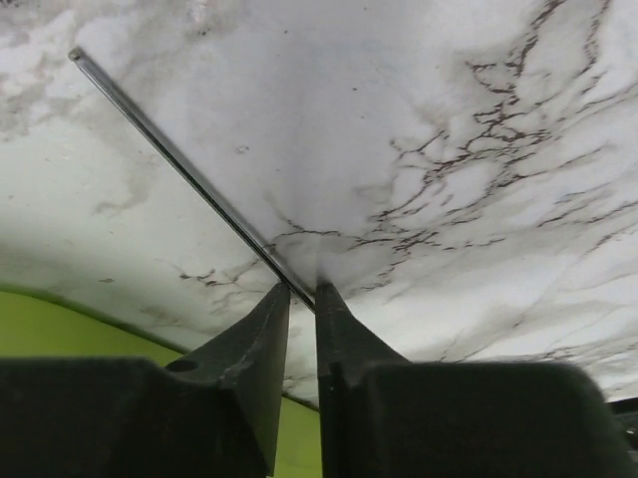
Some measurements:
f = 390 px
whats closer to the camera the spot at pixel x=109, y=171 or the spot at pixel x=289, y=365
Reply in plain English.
It's the spot at pixel x=109, y=171.
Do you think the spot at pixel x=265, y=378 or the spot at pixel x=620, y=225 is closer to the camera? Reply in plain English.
The spot at pixel x=265, y=378 is in front.
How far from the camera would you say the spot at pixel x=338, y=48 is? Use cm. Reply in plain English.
Close to 8.2cm.
